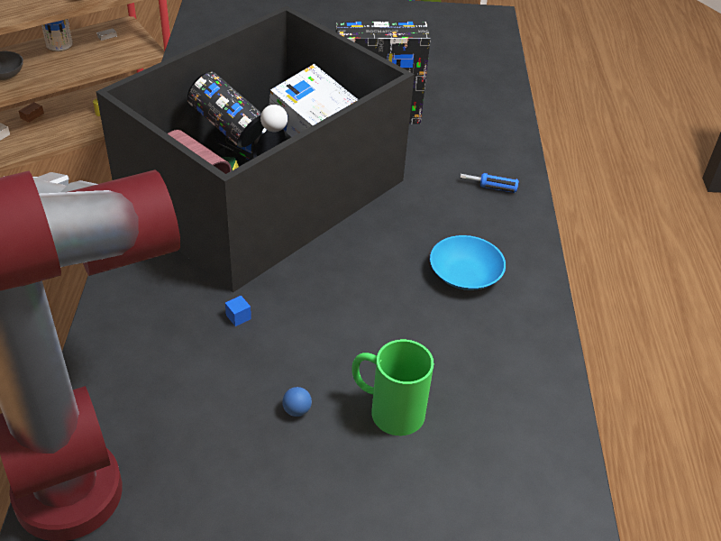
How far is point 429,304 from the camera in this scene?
1396 mm

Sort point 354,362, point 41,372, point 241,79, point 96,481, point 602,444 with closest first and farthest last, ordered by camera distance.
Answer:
point 41,372
point 96,481
point 354,362
point 241,79
point 602,444

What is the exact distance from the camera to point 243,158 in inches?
63.54

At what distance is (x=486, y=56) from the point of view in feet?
6.320

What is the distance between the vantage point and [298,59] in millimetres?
1629

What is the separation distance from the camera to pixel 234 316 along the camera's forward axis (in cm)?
132.9

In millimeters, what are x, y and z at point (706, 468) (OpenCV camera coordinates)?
(740, 423, 1928)

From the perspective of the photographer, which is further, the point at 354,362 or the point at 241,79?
the point at 241,79

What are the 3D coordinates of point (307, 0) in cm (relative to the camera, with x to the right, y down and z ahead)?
(-12.1, -61.8, 206.3)

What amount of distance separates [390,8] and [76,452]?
4.499ft

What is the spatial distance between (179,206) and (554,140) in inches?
65.31

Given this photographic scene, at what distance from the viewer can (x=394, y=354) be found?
1.206m

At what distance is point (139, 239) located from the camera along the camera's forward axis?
102.3 centimetres

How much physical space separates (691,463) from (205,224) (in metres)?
1.212

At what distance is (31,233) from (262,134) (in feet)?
2.475

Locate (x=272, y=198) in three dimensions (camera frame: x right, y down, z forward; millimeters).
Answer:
(-131, -107, 1343)

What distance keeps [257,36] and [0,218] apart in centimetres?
88.2

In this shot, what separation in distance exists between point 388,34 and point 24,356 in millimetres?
965

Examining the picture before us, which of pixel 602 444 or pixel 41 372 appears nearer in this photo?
pixel 41 372

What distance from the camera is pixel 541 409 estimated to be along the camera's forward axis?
1.261 metres

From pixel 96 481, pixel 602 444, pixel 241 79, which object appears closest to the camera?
pixel 96 481

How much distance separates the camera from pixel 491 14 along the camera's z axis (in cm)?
205.6

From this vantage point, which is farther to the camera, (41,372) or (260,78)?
(260,78)
